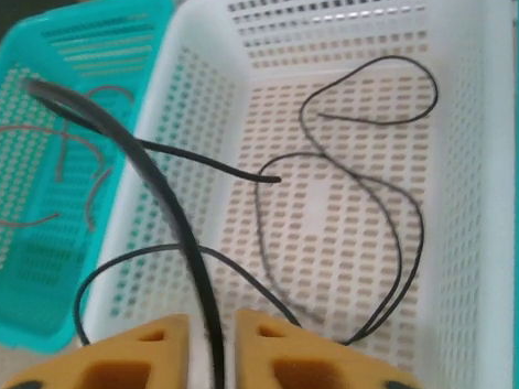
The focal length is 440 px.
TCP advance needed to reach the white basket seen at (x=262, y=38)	36.8 centimetres
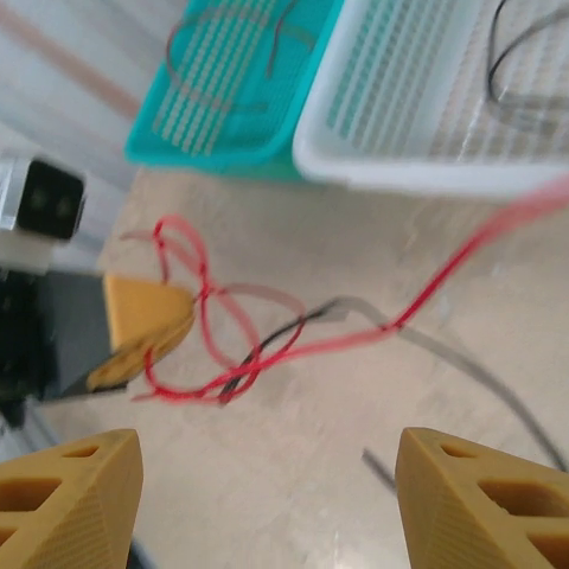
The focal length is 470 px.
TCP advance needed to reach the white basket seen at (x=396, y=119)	32.5 centimetres
